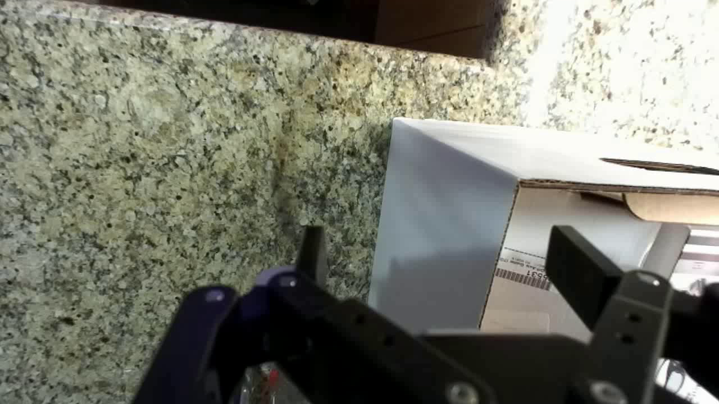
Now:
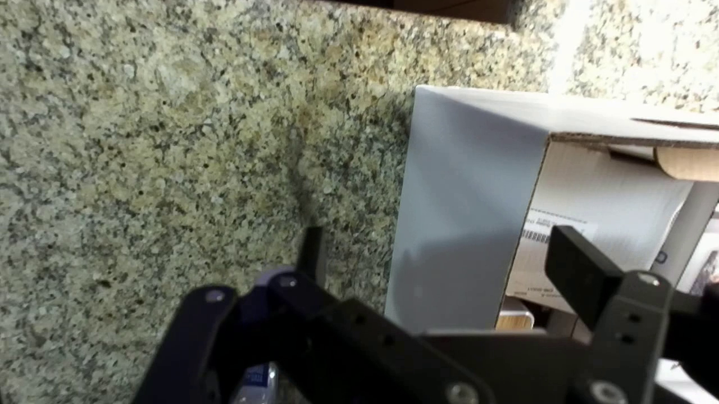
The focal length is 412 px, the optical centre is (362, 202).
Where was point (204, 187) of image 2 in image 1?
[176, 219]
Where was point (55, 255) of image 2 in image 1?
[15, 291]
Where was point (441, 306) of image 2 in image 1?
hidden
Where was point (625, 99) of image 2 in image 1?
[597, 132]
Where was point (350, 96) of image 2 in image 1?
[328, 128]
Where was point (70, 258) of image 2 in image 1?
[31, 295]
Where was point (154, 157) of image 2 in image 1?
[125, 189]
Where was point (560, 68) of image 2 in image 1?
[534, 102]
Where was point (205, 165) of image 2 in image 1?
[178, 197]
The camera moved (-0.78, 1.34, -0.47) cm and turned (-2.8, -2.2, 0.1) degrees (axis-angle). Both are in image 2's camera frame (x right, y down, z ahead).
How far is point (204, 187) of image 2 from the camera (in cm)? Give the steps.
In image 1: (176, 219)
Lens distortion: small
Without the rotation = (176, 219) rotated by (2.8, 2.2, -0.1) degrees = (195, 199)
Disparity in y = 199 − 187 = 12 px
Pixels from centre = 199 − 202 = -3 px
Depth = (focal length × move down − pixels from centre × move ahead) / disparity = (412 × 1.34 − (-3) × (-0.47)) / 12 = (552.08 − 1.41) / 12 = 550.67 / 12 = 45.9 cm
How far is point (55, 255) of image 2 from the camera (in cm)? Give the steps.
In image 1: (15, 291)
Lens distortion: small
Without the rotation = (15, 291) rotated by (2.8, 2.2, -0.1) degrees = (44, 268)
Disparity in y = 268 − 255 = 13 px
Pixels from centre = 268 − 202 = 66 px
Depth = (focal length × move down − pixels from centre × move ahead) / disparity = (412 × 1.34 − 66 × (-0.47)) / 13 = (552.08 − (-31.02)) / 13 = 583.1 / 13 = 44.9 cm
